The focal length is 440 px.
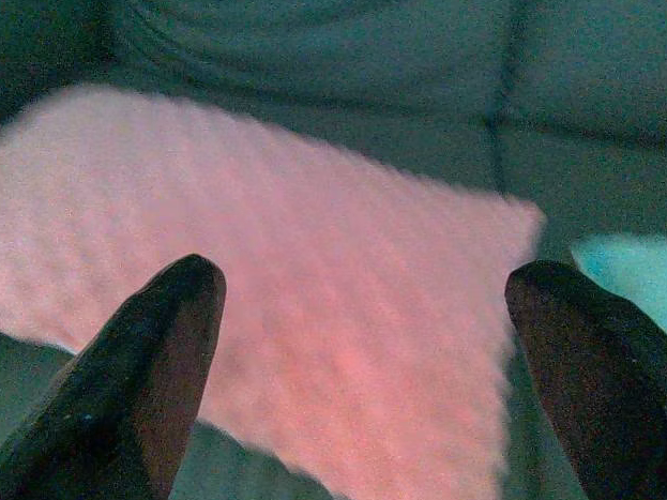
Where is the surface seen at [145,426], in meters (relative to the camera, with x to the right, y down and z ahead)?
(-0.027, 0.026, 0.063)

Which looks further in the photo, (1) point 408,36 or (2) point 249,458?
(1) point 408,36

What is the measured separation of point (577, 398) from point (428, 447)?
5.28 inches

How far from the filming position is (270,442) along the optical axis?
197 millimetres

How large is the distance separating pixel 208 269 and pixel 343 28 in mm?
407

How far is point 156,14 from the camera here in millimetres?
460

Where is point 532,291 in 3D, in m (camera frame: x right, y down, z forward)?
(0.042, 0.009, 0.090)

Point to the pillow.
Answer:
[311,315]

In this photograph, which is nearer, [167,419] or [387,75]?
[167,419]

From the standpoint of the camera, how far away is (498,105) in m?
0.48

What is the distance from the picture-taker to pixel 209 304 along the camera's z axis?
0.305ft

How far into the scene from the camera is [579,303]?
7.5 cm

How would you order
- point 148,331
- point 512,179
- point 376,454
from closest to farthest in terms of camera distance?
point 148,331 → point 376,454 → point 512,179

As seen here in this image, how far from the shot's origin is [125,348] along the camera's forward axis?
64mm

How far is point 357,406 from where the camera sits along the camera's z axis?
0.656 feet

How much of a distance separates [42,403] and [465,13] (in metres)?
0.47

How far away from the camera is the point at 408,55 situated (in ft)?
1.44

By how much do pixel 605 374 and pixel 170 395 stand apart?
0.231 ft
